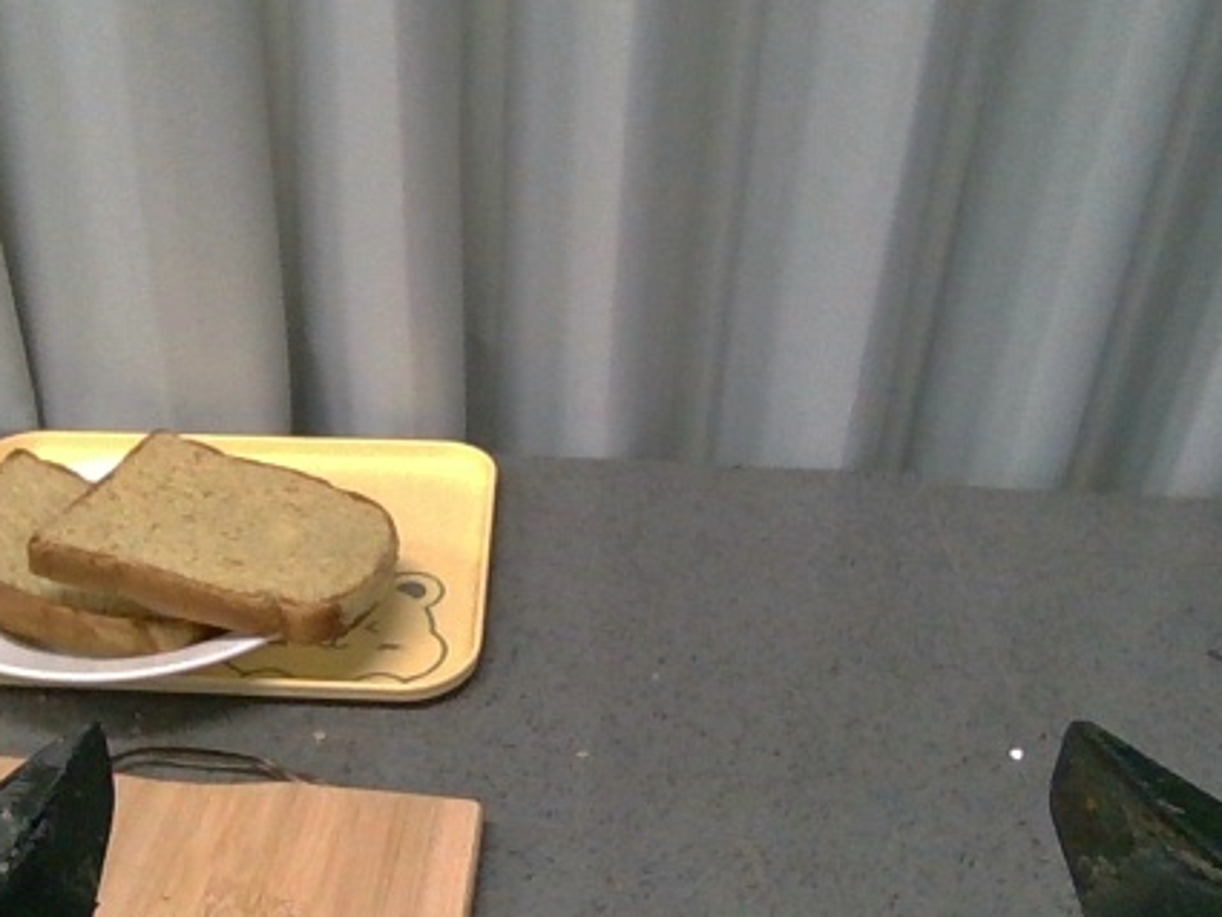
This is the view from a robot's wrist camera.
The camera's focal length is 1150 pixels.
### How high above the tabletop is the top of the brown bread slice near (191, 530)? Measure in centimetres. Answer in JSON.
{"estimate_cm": 8.1}

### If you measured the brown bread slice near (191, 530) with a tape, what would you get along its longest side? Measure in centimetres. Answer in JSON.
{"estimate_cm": 14.1}

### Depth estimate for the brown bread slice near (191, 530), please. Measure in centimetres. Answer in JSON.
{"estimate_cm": 50.8}

